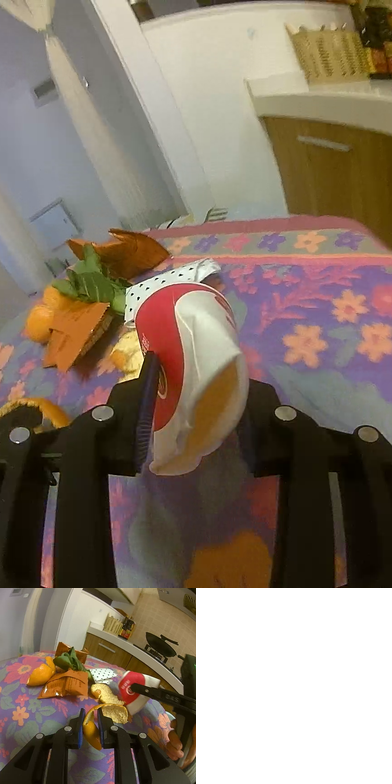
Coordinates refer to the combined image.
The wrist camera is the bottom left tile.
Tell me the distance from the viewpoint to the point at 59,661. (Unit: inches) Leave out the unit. 6.9
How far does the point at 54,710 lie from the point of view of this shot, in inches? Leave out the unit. 5.7
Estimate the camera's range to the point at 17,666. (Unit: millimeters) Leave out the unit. 187
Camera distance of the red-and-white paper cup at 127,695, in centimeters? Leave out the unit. 19.5
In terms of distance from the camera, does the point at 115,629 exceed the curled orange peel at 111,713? yes
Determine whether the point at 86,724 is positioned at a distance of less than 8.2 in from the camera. yes
